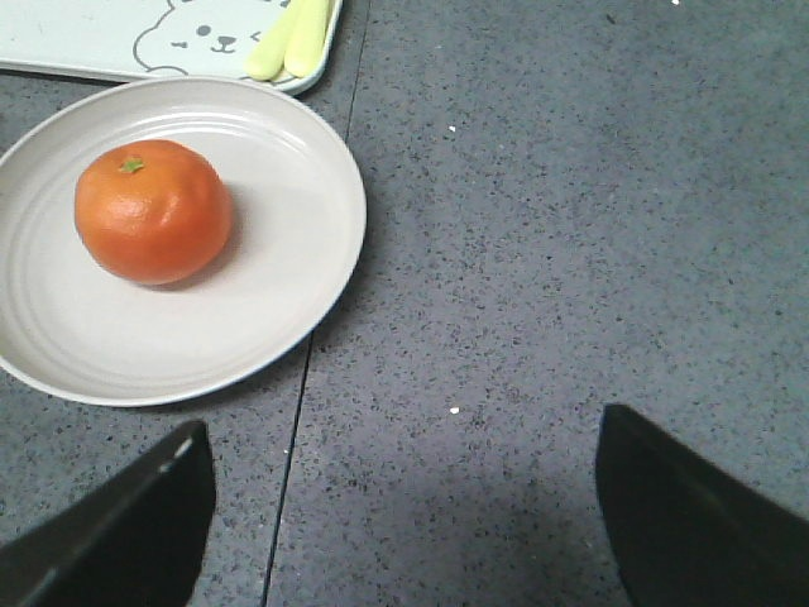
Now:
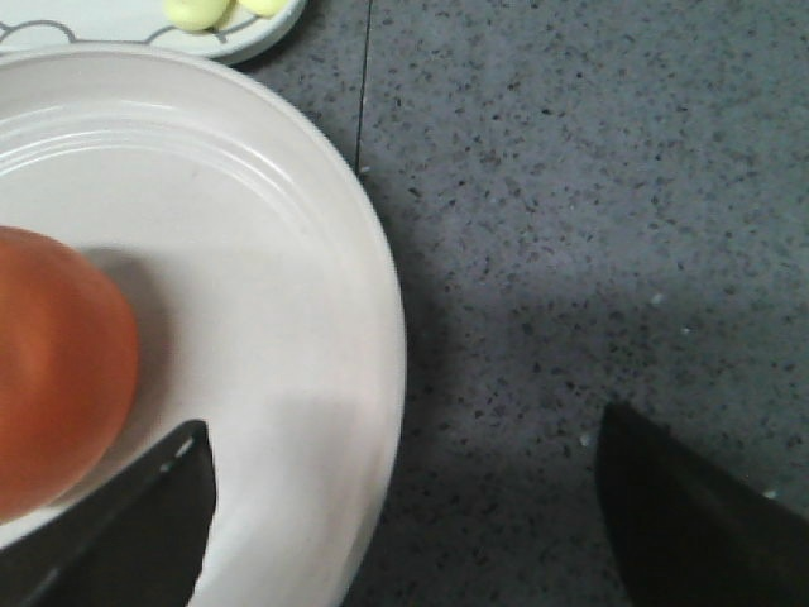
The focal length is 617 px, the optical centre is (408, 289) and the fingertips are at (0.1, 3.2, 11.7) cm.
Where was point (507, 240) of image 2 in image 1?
[419, 194]
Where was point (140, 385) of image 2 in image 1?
[229, 238]
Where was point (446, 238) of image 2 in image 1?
[388, 191]
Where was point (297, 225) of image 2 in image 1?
[313, 175]
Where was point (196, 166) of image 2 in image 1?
[260, 144]
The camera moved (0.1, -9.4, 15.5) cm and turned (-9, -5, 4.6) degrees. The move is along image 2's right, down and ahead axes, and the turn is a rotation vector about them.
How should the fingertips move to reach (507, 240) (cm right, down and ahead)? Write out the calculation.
In image 1: (419, 194)
Lens distortion: small
Corrected for the turn = (419, 194) rotated by (9, 5, -4.6) degrees = (463, 88)
Disparity in y = 88 - 240 = -152 px
Pixels from centre = 88 - 289 = -201 px
Depth = (focal length · move down - pixels from centre · move ahead) / disparity = (617 · (-9.4) - (-201) · 15.5) / (-152) = (-5799.8 - (-3115.5)) / (-152) = -2684.3 / (-152) = 17.7 cm
Right of the camera = (x - centre x) · depth / focal length = (507 - 408) · 17.7 / 617 = 2.8 cm
Down from the camera = (y - centre y) · depth / focal length = (240 - 289) · 17.7 / 617 = -1.4 cm
From the fingertips = (right, down, depth) - fingertips = (2.8, -1.4, 17.7) - (0.1, 3.2, 11.7) = (2.7, -4.6, 6.0) cm
Is that point where the fingertips would close? no
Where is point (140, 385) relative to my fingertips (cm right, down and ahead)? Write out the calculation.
In image 1: (229, 238)
Lens distortion: small
Corrected for the turn = (229, 238) rotated by (9, 5, -4.6) degrees = (275, 153)
Disparity in y = 153 - 385 = -232 px
Pixels from centre = 153 - 289 = -136 px
Depth = (focal length · move down - pixels from centre · move ahead) / disparity = (617 · (-9.4) - (-136) · 15.5) / (-232) = (-5799.8 - (-2108)) / (-232) = -3691.8 / (-232) = 15.9 cm
Right of the camera = (x - centre x) · depth / focal length = (140 - 408) · 15.9 / 617 = -6.9 cm
Down from the camera = (y - centre y) · depth / focal length = (385 - 289) · 15.9 / 617 = 2.5 cm
From the fingertips = (right, down, depth) - fingertips = (-6.9, 2.5, 15.9) - (0.1, 3.2, 11.7) = (-7.0, -0.7, 4.2) cm
Is that point where the fingertips would close? no
